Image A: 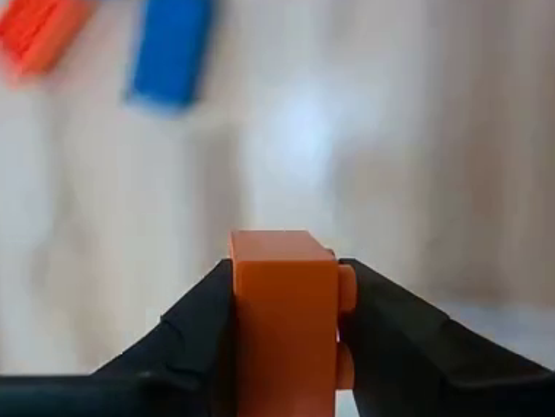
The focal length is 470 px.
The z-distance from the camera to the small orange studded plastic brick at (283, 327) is 3 inches.
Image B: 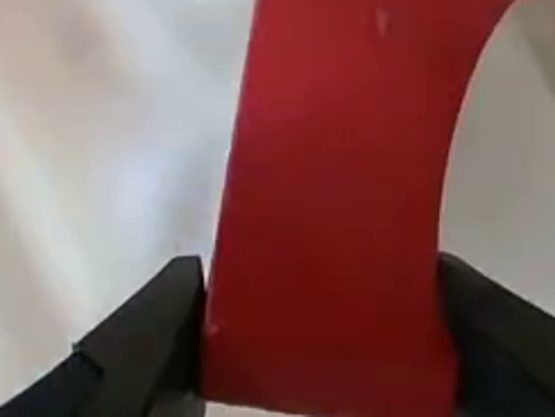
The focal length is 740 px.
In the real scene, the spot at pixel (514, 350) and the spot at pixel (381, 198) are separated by 1 inch, point to point.
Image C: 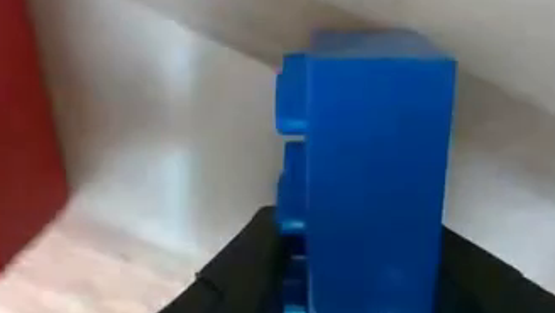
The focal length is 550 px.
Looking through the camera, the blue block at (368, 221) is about 3 inches away.
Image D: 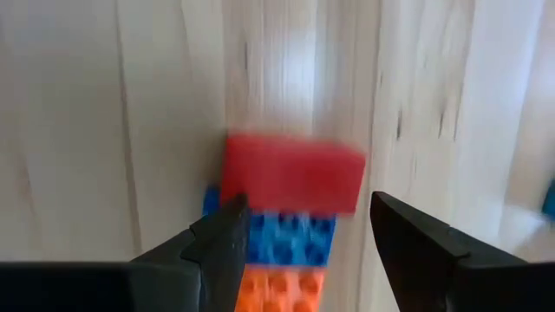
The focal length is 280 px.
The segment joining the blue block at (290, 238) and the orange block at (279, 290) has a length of 1 inch.
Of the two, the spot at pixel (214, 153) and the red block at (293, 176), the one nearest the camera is the red block at (293, 176).
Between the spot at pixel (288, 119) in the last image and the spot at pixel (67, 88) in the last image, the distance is 4 inches.
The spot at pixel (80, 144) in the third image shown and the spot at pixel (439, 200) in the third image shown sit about 3 inches from each other.
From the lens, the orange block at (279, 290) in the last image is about 5 inches away.
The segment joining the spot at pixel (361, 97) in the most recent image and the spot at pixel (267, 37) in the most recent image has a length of 2 inches.
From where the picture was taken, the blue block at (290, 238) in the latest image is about 5 inches away.
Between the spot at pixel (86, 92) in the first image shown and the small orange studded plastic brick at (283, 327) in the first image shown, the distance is 9 inches.
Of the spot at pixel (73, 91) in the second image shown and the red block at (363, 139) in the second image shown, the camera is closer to the red block at (363, 139) in the second image shown.
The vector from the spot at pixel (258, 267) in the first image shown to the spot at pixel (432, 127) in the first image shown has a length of 7 inches.
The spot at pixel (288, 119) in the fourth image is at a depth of 5 inches.
